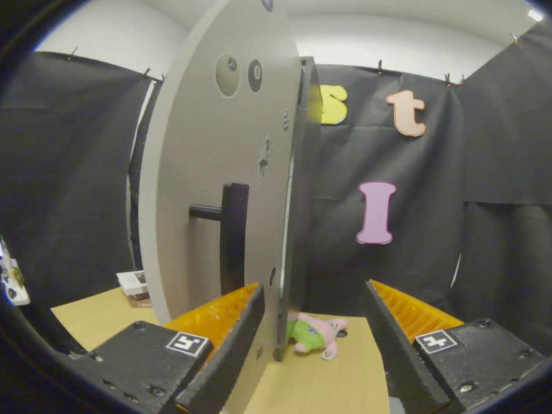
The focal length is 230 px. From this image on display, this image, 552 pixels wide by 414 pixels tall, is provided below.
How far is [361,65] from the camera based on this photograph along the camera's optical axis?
0.90 meters

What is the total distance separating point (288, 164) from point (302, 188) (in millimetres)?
92

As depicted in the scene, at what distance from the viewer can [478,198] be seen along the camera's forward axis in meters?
0.65

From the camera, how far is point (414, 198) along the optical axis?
2.826 ft

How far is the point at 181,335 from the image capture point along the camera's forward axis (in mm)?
77

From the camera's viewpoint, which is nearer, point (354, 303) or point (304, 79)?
point (304, 79)

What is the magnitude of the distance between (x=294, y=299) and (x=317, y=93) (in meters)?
0.68

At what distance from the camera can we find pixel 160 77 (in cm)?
119.3

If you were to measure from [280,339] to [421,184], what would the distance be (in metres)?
0.89

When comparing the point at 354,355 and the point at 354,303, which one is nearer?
the point at 354,355

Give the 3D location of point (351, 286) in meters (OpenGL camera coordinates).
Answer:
(0.354, -0.441, -0.981)

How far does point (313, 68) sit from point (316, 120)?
21.8 cm

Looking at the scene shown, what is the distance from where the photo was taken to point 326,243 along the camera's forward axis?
989 millimetres

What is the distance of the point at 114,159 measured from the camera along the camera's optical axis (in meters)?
1.07

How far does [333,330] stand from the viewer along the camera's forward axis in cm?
69.9

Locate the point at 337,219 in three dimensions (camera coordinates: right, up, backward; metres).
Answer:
(0.269, -0.064, -0.969)

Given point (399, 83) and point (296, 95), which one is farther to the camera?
point (399, 83)

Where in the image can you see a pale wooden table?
(320, 389)
